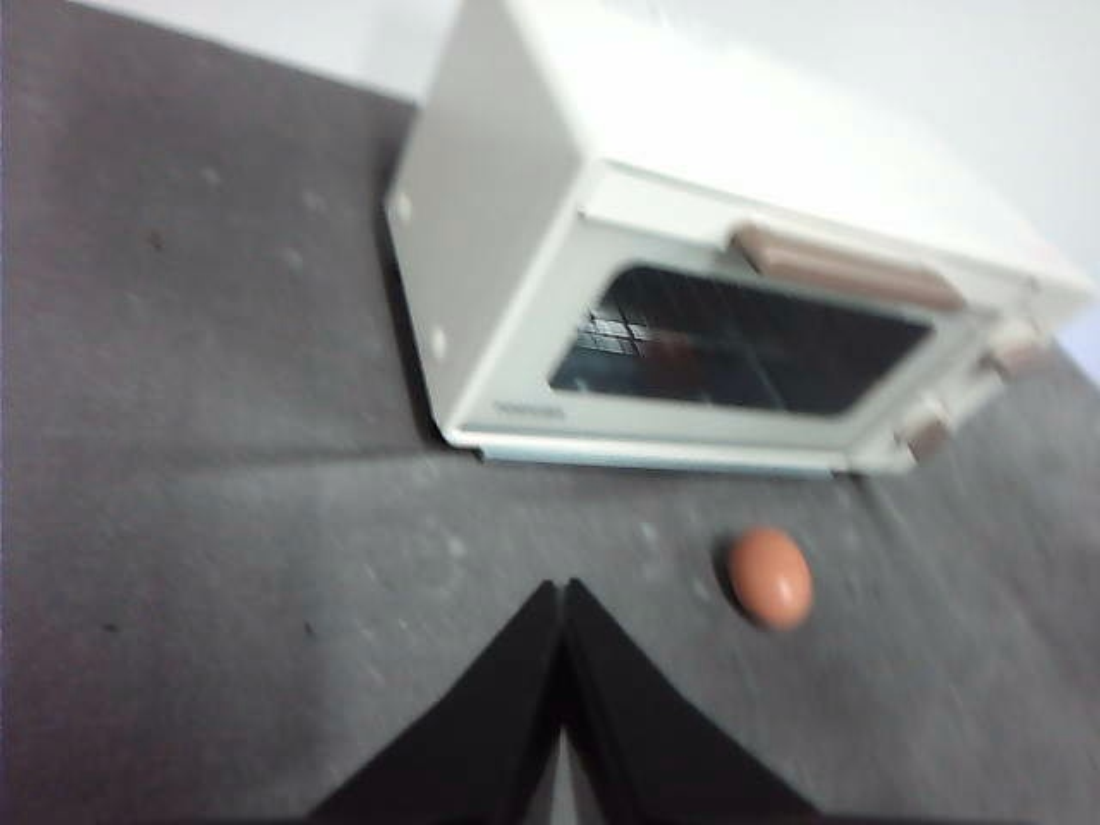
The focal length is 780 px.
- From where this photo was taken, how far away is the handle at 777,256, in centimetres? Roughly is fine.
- Approximately 33 cm.
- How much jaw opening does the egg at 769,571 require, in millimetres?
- Approximately 46 mm.
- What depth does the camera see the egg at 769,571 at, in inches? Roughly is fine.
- Approximately 18 in.
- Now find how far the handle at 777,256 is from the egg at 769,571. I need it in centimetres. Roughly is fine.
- Approximately 20 cm.
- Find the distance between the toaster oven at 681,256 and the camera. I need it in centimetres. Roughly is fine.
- Approximately 35 cm.
